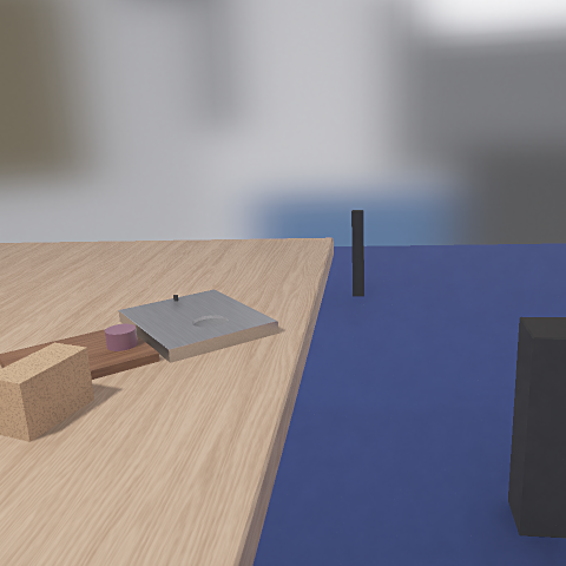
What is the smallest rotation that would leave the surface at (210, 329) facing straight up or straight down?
around 5°

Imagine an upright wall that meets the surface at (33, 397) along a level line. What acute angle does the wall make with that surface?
around 0°

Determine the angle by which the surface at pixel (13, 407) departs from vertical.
around 0°

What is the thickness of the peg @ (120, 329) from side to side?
around 3 cm

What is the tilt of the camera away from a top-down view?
around 74°

